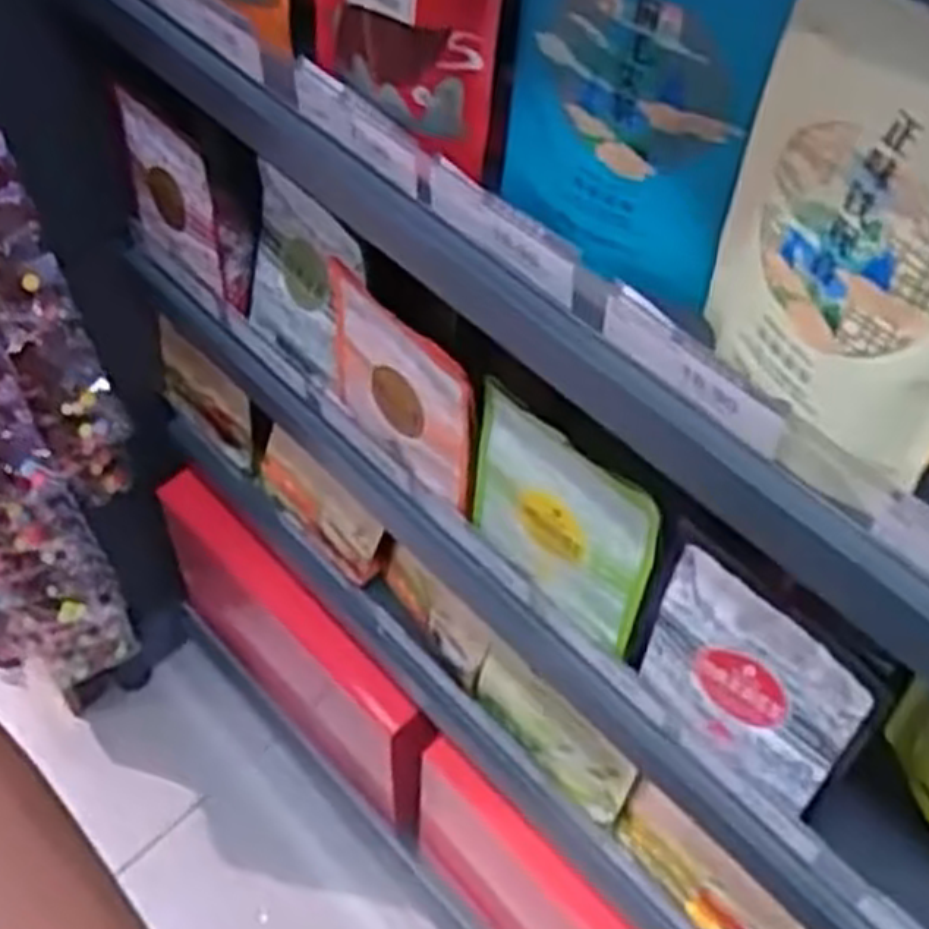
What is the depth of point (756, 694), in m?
0.65
